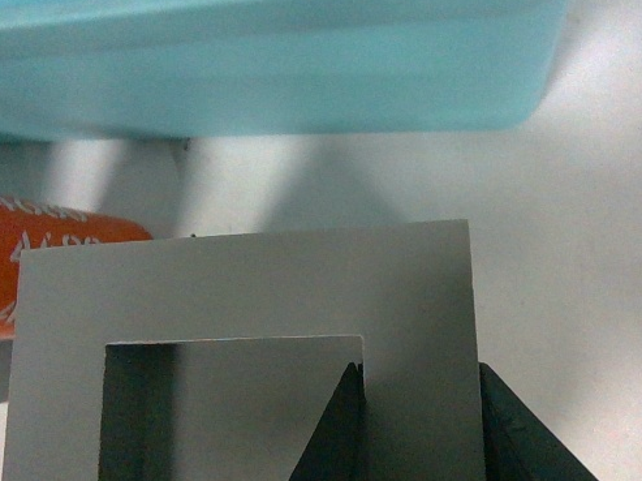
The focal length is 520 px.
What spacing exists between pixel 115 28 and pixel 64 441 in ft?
0.26

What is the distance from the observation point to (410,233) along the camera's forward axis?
0.09 metres

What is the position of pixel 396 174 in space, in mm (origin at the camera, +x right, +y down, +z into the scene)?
(27, -23, 183)

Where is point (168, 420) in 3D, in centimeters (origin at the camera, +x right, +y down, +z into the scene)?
(-3.1, 3.6, 10.5)

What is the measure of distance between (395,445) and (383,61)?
80 mm

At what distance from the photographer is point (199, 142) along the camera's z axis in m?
0.21

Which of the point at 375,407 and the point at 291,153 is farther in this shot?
the point at 291,153

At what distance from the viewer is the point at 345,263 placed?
9.1 cm

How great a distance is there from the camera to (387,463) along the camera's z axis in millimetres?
83

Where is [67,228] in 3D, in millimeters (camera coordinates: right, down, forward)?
(-83, -4, 175)

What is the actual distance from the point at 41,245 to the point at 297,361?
0.333 feet

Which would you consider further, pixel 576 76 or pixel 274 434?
pixel 576 76

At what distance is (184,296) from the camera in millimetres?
96

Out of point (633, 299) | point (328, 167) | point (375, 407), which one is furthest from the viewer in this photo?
point (328, 167)

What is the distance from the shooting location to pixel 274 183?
0.658 feet

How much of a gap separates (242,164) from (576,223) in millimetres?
123

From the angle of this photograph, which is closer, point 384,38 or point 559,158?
point 384,38

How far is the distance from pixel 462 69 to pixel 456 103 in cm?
2.8

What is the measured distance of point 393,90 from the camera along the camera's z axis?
0.14 meters

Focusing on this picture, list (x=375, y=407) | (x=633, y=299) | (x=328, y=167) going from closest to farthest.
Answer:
1. (x=375, y=407)
2. (x=633, y=299)
3. (x=328, y=167)

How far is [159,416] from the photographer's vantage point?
10.5cm

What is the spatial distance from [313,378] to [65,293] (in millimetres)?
50

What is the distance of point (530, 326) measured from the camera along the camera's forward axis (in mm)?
161
